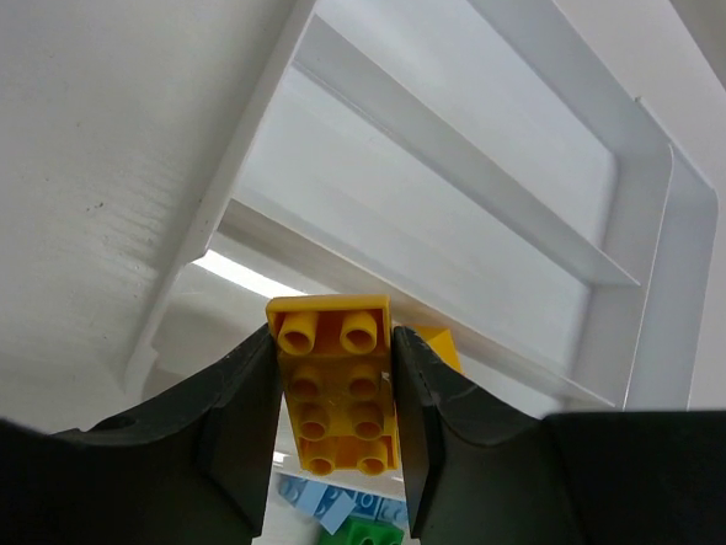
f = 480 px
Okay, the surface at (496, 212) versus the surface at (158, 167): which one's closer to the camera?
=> the surface at (158, 167)
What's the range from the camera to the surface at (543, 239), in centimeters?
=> about 28.6 centimeters
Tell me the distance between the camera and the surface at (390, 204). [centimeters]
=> about 23.5 centimeters
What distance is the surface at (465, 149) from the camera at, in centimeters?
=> about 22.9 centimeters
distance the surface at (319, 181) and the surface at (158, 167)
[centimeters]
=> about 6.7 centimeters
